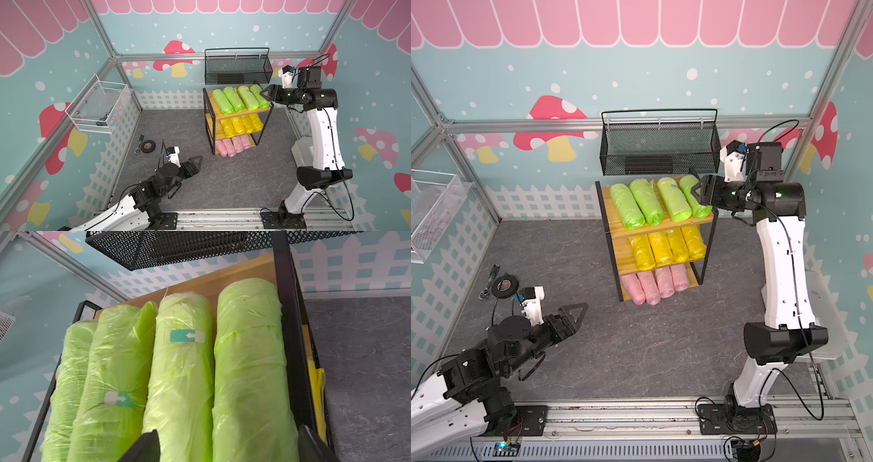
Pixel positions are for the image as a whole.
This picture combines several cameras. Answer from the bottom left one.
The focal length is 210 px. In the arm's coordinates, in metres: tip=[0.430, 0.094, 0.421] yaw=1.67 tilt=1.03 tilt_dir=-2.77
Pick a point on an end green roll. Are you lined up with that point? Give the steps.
End green roll: pixel (254, 375)
Spot straight below the gripper: (243, 450)
Error right in the picture ≈ 0.009 m
Error up in the picture ≈ 0.038 m
Picture right, in the arm's axes = (cos(yaw), sin(yaw)) = (cos(1.67), sin(1.67)) = (-0.099, 0.995)
Picture up, in the arm's axes = (-sin(yaw), cos(yaw)) = (-0.995, -0.099)
Move = error right × picture right + error up × picture up = 0.009 × (-0.099, 0.995) + 0.038 × (-0.995, -0.099) = (-0.039, 0.005) m
New position = tip + move = (0.430, 0.094) + (-0.039, 0.005) = (0.391, 0.099) m
Distance to move = √((-0.039)² + 0.005²) = 0.039 m
Lined up (within 0.02 m)? 0.039 ≥ 0.02, so no
